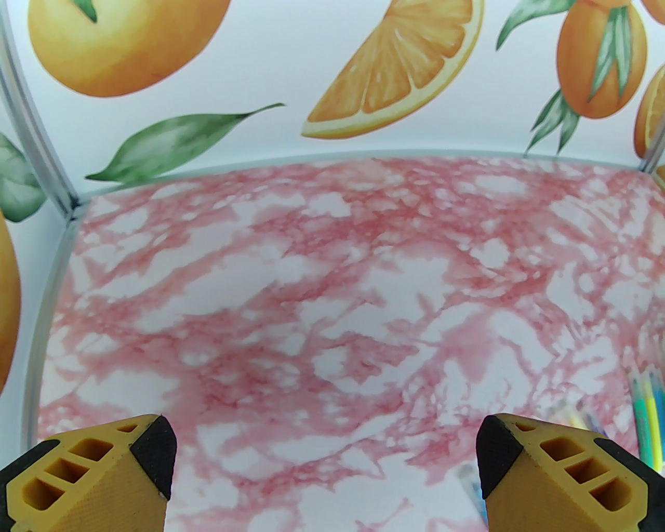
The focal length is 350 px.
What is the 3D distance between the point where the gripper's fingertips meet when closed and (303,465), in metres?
0.18

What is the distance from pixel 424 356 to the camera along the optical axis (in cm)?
28.7

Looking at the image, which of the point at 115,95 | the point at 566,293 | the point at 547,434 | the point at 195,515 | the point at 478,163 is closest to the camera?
the point at 547,434

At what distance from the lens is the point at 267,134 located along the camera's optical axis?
438 mm

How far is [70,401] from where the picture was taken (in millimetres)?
249

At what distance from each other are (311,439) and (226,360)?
0.322 ft

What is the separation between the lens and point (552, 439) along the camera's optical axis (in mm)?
69

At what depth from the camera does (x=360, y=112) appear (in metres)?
0.43

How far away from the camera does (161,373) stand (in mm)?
275

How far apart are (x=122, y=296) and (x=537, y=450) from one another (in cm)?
36.5

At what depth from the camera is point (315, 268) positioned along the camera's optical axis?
341 millimetres

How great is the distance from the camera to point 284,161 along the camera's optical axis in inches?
18.10

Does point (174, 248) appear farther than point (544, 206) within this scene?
No

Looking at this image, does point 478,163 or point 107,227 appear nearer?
point 107,227

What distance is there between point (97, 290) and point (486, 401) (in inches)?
15.78

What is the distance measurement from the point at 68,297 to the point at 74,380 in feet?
0.34

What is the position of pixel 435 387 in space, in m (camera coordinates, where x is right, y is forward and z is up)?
(0.092, 0.270, -0.099)

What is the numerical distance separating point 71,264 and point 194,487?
299 millimetres

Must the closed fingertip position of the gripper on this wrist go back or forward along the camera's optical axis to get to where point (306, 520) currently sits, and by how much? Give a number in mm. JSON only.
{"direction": "forward", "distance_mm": 116}

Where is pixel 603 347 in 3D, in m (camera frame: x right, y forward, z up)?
(0.305, 0.278, -0.087)

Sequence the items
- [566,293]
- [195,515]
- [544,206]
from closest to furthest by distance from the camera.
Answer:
[195,515]
[566,293]
[544,206]

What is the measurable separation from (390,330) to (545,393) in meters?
0.16

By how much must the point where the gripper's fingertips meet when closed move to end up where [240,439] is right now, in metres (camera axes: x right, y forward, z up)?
(-0.060, 0.154, -0.088)

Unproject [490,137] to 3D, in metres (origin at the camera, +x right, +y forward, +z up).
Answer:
(0.260, 0.474, 0.202)

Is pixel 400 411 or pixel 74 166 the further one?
pixel 74 166

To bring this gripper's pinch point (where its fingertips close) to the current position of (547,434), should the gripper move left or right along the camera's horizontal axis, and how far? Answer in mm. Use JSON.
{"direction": "right", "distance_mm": 66}

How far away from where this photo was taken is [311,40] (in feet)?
1.12
